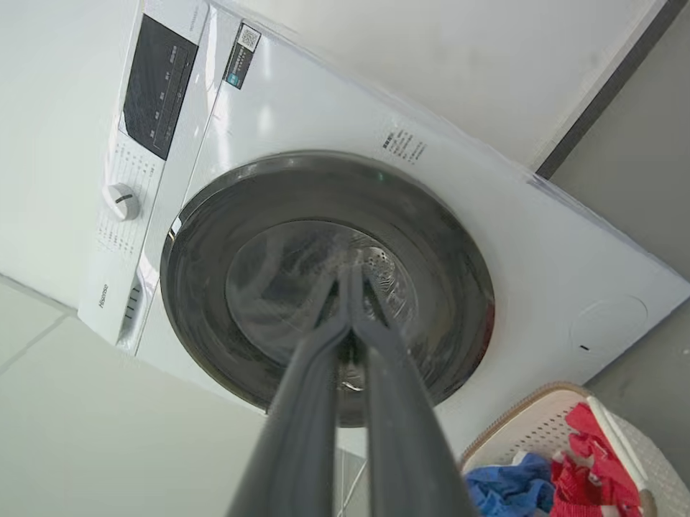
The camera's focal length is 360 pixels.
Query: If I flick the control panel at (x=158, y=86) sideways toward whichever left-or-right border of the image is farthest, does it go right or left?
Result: Right
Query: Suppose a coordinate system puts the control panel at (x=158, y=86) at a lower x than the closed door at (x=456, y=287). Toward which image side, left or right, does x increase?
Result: Right
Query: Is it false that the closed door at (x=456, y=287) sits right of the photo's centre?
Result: No
